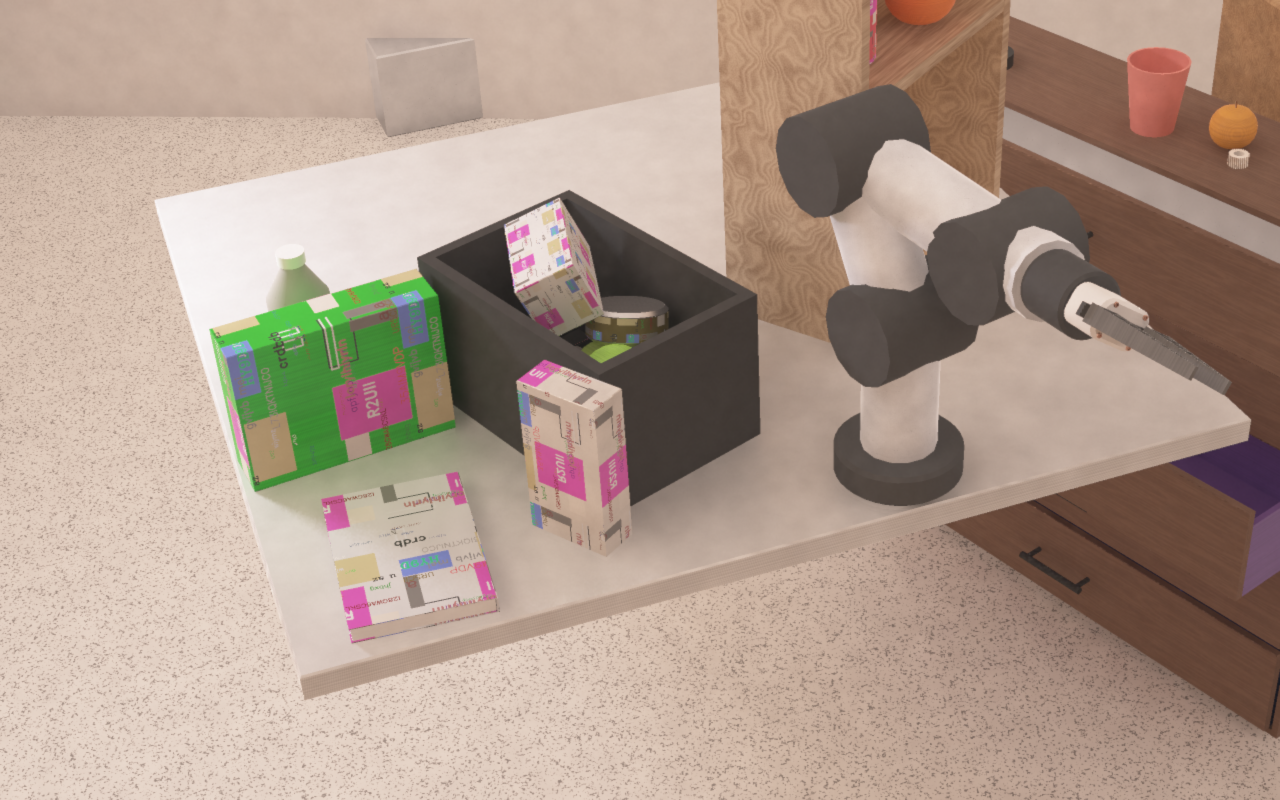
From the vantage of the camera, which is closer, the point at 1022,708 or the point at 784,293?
the point at 784,293

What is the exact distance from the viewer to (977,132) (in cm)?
226.1

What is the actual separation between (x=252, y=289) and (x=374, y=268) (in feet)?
0.48

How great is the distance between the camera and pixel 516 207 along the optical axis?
2417 millimetres

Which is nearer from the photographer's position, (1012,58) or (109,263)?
(1012,58)

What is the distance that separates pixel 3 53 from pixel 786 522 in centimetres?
323.7

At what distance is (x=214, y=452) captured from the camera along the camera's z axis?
3445 mm

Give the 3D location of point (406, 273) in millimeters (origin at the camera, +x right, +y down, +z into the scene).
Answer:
(-239, -129, 1979)

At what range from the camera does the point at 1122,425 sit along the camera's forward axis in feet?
6.48

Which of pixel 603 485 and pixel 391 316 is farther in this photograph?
pixel 391 316

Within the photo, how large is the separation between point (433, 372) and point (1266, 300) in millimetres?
1027

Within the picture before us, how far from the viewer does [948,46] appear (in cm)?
206.9

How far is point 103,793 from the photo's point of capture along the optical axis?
2.78 metres

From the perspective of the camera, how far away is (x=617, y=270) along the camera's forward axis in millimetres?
2059

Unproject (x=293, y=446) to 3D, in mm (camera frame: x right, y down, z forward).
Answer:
(-350, 47, 1956)

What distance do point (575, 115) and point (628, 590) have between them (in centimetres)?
98.4

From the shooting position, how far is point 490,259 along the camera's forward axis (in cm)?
204.4
